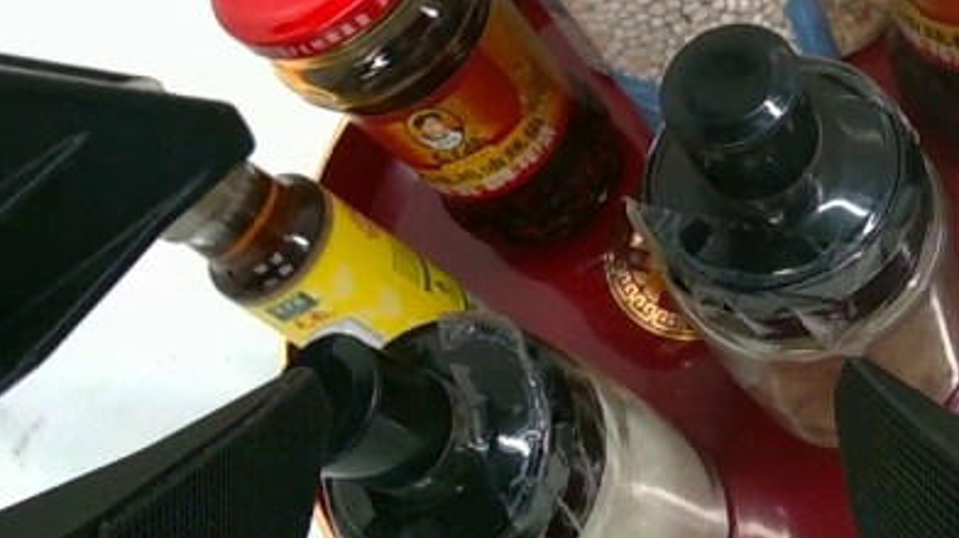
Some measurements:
end effector tip to the black-topped bottle at x=497, y=485 distance (cm): 5
